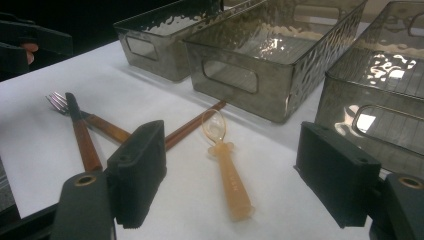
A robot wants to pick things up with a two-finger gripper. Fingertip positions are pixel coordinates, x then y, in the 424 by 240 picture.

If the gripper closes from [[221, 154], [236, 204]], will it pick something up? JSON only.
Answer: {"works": false, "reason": "too_narrow"}

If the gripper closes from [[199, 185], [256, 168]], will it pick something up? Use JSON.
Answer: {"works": true}

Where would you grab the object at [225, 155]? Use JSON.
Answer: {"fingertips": [[208, 179], [246, 168]]}

